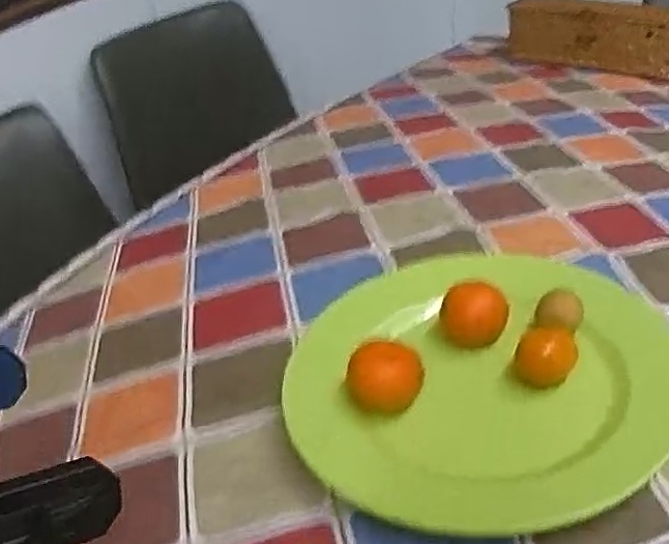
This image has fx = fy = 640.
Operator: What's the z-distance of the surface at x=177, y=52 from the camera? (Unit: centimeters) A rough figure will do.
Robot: The surface at x=177, y=52 sits about 115 centimeters away.
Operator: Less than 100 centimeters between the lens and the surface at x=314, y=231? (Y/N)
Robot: Y
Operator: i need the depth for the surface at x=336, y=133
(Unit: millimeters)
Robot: Maybe 759 millimeters.
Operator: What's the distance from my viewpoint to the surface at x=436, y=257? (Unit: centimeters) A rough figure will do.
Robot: Approximately 47 centimeters.
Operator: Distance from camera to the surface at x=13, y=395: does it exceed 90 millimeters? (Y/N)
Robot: Y
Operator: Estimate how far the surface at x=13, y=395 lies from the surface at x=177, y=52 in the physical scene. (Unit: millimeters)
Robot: Somewhere around 1091 millimeters.
